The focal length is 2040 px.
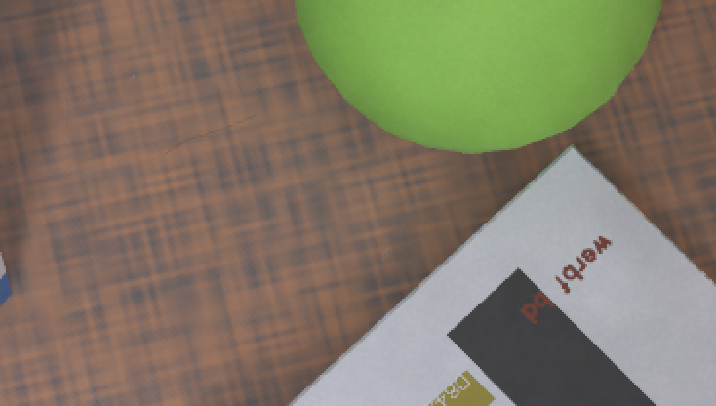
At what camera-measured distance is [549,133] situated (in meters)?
0.444

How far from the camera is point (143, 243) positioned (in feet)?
1.524

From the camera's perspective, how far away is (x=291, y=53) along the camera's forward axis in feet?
1.580

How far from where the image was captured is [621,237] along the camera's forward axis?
452mm

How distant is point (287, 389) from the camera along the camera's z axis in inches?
18.00
